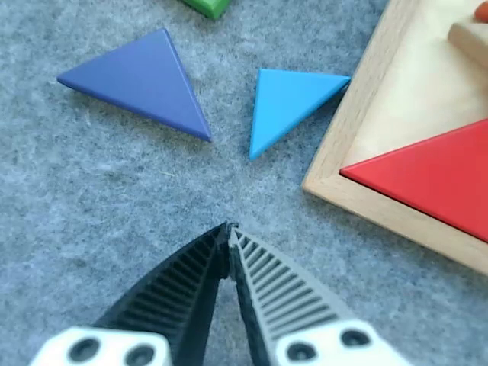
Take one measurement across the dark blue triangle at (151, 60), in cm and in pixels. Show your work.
Real size ≈ 3.4 cm
Edges: (132, 111), (164, 29)
Apparent size = √((164 − 132)² + (111 − 29)²) = 88 px
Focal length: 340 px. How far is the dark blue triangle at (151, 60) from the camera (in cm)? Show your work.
Depth = focal length × real size / apparent size = 340 × 3.4 / 88 = 13.1 cm
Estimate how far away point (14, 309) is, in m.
0.135
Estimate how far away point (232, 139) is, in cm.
13.5
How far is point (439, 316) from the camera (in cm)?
12.6
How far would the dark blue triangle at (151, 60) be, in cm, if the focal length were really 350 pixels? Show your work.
Depth = focal length × real size / apparent size = 350 × 3.4 / 88 = 13.5 cm
